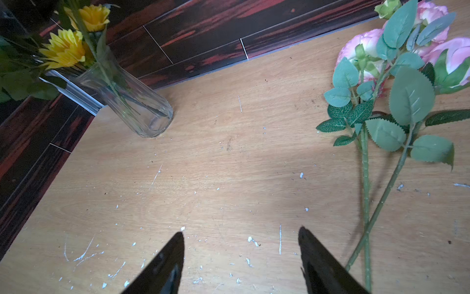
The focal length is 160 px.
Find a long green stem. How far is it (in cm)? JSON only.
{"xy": [364, 238], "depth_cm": 18.1}
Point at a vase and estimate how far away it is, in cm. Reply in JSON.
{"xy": [141, 107], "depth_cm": 37.6}
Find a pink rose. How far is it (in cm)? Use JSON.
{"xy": [368, 39], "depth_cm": 25.3}
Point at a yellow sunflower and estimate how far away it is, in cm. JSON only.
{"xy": [64, 52], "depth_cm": 27.1}
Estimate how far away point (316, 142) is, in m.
0.262
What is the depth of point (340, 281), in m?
0.059
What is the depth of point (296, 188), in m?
0.238
